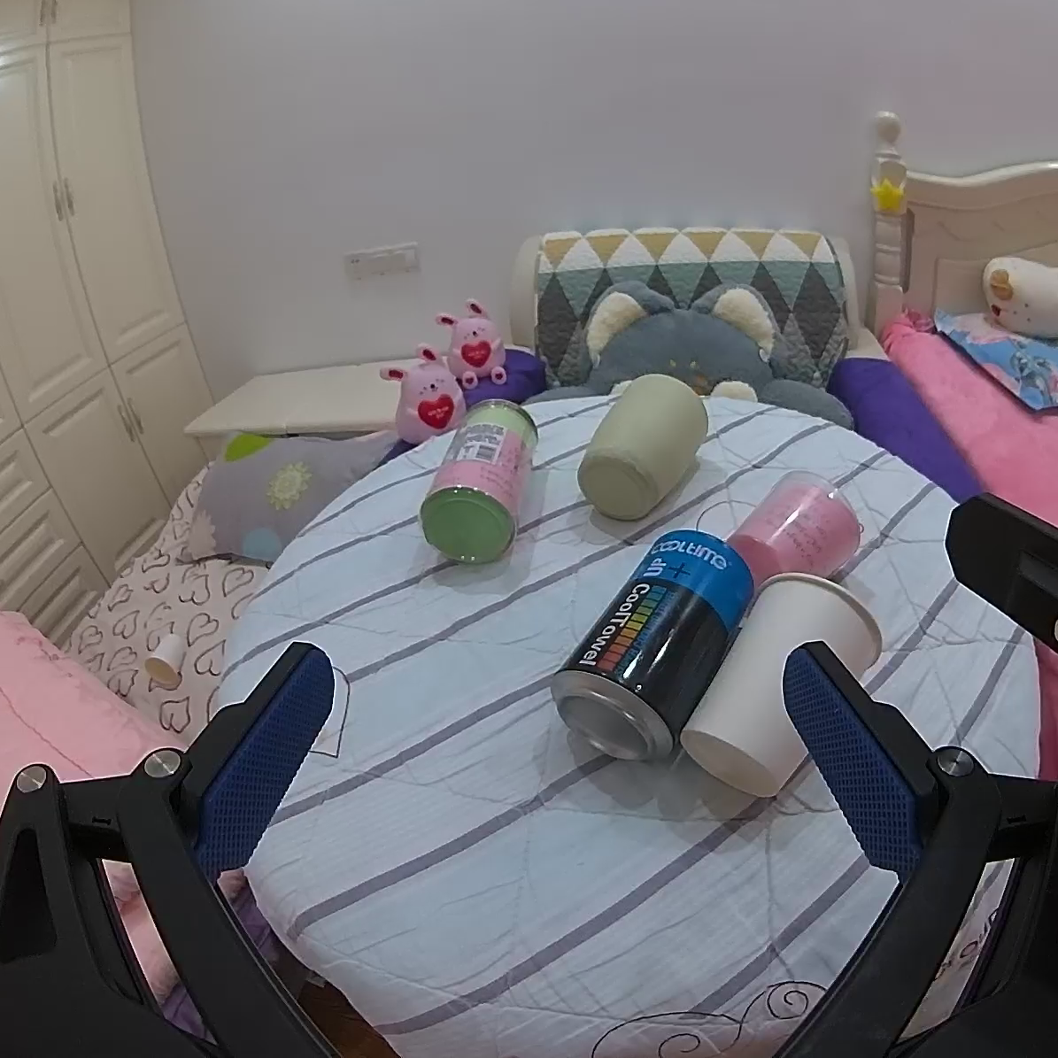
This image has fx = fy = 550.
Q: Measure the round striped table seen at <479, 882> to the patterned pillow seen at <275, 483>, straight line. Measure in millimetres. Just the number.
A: 1063
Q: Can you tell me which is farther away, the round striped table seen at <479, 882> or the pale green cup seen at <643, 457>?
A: pale green cup
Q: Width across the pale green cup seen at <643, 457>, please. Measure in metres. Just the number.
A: 0.073
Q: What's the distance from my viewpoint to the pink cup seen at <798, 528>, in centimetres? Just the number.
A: 27.6
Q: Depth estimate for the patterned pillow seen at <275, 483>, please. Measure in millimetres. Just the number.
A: 1067
